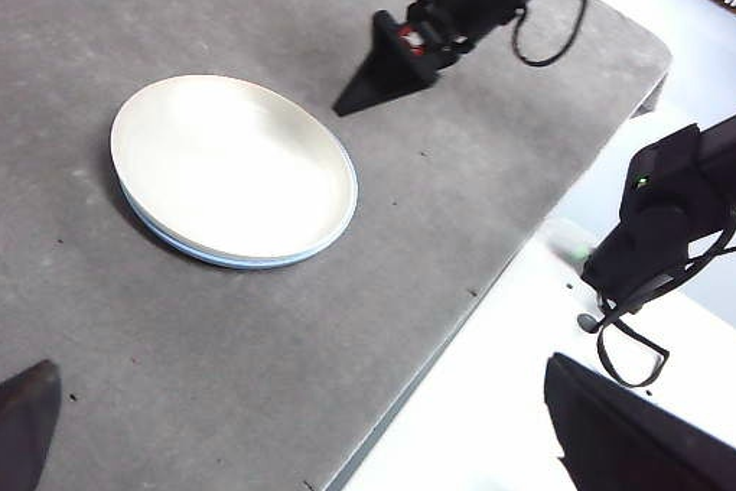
1. Quick one: is the white plate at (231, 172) leftward of the tool tip?
Yes.
